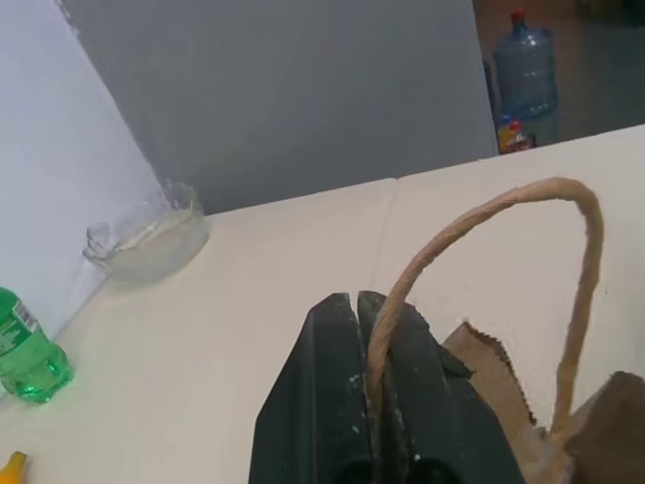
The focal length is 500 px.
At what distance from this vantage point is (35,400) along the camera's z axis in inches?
19.33

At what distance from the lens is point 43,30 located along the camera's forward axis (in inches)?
26.22

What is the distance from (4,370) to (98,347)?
0.10 m

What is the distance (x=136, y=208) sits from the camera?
748 mm

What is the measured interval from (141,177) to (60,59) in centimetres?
20.1

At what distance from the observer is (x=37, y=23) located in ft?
2.16

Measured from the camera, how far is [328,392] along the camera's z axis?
0.06 meters

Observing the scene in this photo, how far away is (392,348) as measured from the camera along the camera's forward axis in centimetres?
6.9

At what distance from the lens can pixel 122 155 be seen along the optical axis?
76.9cm

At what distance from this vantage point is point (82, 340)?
1.875ft

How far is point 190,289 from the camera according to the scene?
0.58 metres

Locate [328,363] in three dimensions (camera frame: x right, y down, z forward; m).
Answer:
(0.001, 0.017, 0.067)

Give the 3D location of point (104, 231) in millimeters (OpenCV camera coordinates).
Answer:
(-308, -14, 694)

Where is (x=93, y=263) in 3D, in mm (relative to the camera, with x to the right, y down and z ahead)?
(-293, 28, 625)

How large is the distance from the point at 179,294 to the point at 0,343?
18.6 cm

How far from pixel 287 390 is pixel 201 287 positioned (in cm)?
52.5
